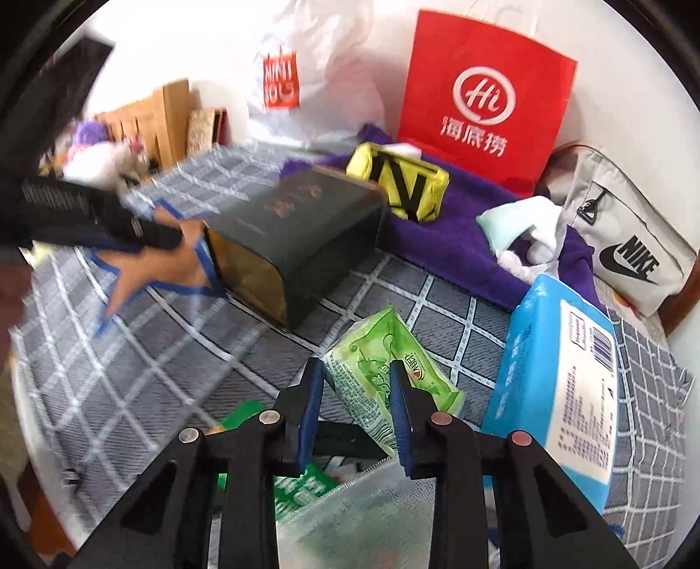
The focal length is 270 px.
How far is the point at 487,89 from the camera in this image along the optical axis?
0.808 ft

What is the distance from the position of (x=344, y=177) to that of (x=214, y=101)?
75.0cm

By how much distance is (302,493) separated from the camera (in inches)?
4.25

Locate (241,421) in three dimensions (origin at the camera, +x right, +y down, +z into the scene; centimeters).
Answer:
(-6.4, 6.9, 13.0)

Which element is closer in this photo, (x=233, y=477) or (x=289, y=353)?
(x=233, y=477)

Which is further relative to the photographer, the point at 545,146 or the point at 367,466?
the point at 545,146

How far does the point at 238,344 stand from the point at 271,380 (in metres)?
0.035

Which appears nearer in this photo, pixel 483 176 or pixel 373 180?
pixel 373 180

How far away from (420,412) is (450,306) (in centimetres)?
14.5

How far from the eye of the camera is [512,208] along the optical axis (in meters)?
0.266

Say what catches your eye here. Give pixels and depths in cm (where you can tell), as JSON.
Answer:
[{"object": "yellow pouch", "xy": [397, 180], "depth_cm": 26.4}, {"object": "purple towel", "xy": [459, 237]}, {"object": "blue tissue pack", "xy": [564, 377], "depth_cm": 11.1}, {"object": "red paper bag", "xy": [481, 96], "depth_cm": 25.9}, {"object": "grey Nike bag", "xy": [621, 232]}, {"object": "clear mesh pouch", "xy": [358, 517]}]

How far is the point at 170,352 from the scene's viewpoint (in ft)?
0.496

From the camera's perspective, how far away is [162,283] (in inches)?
7.38

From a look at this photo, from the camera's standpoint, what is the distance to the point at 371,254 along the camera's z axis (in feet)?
0.784

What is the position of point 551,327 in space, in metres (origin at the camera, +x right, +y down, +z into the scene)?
(0.120, 0.018, 0.133)

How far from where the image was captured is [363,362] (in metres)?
0.121

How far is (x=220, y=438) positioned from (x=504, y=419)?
131mm

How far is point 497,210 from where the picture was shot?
0.277 metres
